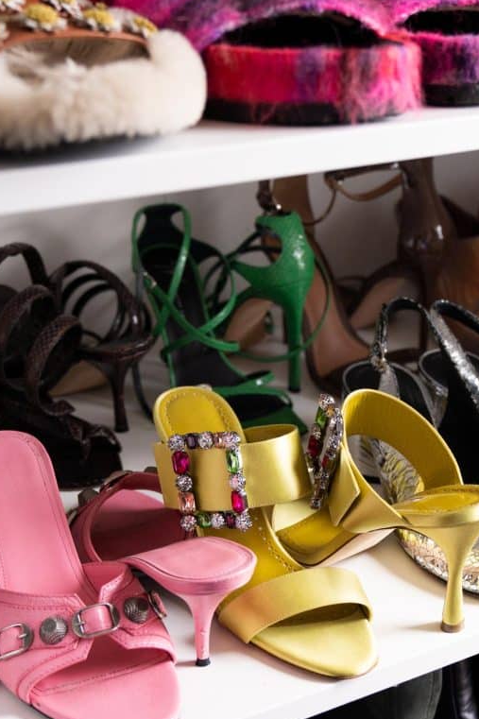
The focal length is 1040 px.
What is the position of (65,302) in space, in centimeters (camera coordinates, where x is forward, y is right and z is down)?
(106, -17, -6)

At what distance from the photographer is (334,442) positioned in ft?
2.46

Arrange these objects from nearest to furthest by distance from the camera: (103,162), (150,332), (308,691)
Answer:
(103,162) < (308,691) < (150,332)

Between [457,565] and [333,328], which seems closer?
[457,565]

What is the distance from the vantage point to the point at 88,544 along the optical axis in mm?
783

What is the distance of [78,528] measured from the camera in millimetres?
801

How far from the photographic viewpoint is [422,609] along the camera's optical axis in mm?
756

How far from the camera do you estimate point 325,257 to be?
4.00ft

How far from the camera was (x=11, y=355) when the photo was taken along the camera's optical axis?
986 millimetres

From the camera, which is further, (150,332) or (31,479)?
(150,332)

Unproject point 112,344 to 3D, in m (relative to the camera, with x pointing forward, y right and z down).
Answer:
(0.98, -0.12, -0.01)

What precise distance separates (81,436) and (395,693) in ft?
1.13

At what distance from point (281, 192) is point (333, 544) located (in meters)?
0.49

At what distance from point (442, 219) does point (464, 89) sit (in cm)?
51

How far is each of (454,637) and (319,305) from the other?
464 mm

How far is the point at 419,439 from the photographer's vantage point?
82cm

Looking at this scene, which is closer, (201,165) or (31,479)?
(201,165)

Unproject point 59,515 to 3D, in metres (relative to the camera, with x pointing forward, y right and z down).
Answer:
(0.78, -0.14, 0.12)

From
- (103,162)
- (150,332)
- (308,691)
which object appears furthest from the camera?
(150,332)

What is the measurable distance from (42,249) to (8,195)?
22.9 inches

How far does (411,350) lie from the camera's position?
111cm

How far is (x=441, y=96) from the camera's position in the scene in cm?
66

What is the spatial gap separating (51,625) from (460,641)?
28cm
